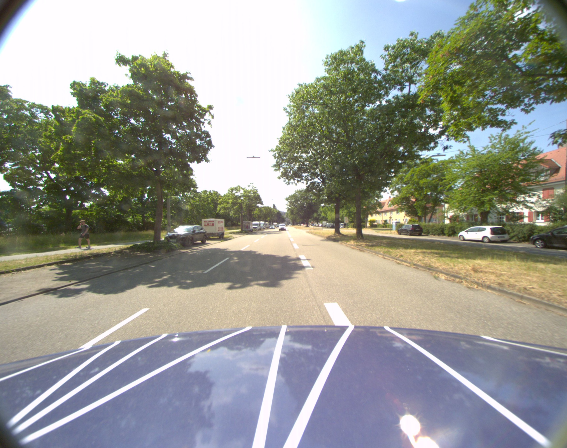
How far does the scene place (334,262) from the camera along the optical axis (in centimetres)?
859

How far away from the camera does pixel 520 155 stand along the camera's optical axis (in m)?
18.5

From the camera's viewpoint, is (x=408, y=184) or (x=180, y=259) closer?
(x=180, y=259)

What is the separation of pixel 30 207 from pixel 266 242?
1189 inches

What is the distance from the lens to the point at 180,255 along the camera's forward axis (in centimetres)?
1183

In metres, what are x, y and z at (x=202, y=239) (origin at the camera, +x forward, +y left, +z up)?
(17.34, 7.17, -1.18)

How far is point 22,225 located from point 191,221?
29399mm

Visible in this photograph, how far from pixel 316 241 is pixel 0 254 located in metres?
19.3

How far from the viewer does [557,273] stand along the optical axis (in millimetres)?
5255

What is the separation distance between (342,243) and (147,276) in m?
12.2

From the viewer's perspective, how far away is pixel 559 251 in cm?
1318

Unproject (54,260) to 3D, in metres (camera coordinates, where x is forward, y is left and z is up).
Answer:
(8.84, 10.21, -1.54)

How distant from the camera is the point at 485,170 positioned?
64.6 ft

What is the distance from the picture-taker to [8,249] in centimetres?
1109

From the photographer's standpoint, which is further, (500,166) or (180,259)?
(500,166)

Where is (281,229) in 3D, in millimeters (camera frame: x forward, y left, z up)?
(51078, 757, -795)

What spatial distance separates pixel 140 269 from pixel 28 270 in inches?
137

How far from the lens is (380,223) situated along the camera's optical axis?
6999cm

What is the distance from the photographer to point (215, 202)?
60302mm

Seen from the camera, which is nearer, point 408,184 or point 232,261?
point 232,261

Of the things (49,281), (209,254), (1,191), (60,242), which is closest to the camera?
(49,281)

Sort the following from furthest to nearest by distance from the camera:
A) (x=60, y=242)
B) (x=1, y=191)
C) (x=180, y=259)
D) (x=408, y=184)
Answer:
(x=408, y=184), (x=1, y=191), (x=60, y=242), (x=180, y=259)

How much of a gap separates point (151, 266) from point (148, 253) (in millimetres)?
3394
